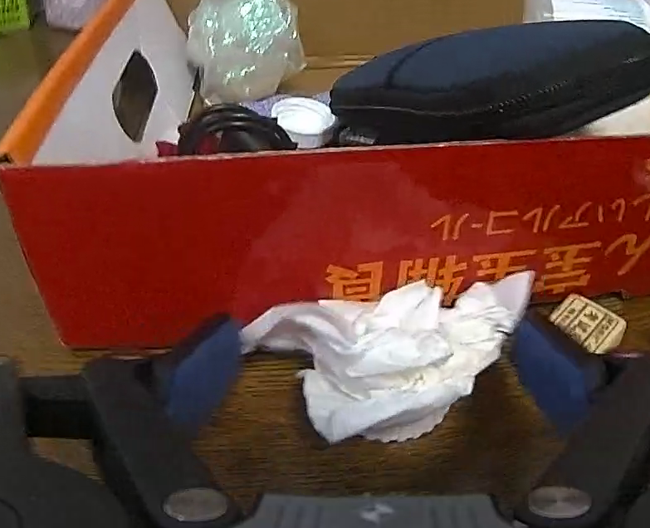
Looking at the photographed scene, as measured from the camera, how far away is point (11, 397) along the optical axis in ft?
0.287

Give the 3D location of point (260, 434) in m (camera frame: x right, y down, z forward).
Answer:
(-0.019, 0.049, 0.172)

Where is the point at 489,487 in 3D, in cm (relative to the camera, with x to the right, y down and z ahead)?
(4.2, 6.1, 15.4)

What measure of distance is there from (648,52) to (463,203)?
0.227ft

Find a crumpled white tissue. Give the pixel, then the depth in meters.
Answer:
(397, 368), 0.145 meters

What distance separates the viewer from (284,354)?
0.633 ft

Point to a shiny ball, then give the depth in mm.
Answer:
(242,43), 298 mm

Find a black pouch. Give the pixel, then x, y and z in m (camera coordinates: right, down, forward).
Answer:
[493, 91], at (0.043, -0.043, 0.149)

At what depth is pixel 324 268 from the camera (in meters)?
0.175

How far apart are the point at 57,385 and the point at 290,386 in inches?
3.79

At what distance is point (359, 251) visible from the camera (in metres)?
0.172

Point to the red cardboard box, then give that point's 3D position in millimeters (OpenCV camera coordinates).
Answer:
(236,232), at (-24, -8, 164)

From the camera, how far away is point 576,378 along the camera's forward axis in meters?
0.108

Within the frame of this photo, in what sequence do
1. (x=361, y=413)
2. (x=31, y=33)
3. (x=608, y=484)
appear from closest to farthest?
(x=608, y=484) < (x=361, y=413) < (x=31, y=33)

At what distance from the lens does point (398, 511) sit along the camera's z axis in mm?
63

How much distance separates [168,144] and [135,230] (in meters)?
0.100

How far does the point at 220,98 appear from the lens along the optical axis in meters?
0.318

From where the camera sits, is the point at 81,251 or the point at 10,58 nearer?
the point at 81,251

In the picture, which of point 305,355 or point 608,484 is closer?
point 608,484

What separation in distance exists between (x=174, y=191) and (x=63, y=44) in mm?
367

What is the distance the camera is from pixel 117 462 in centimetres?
7.8
